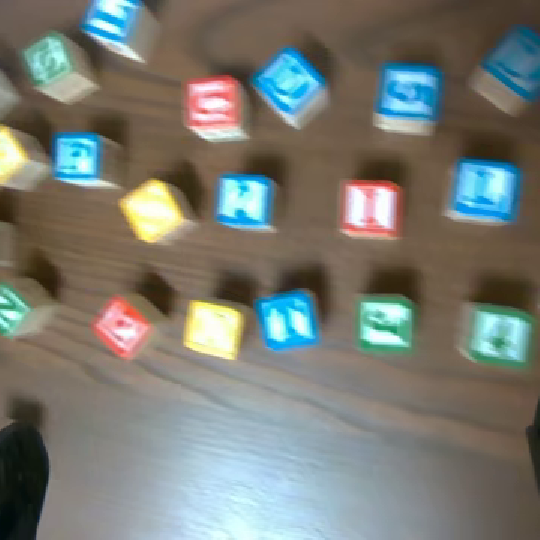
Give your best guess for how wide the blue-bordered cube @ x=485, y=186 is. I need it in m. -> 0.035 metres
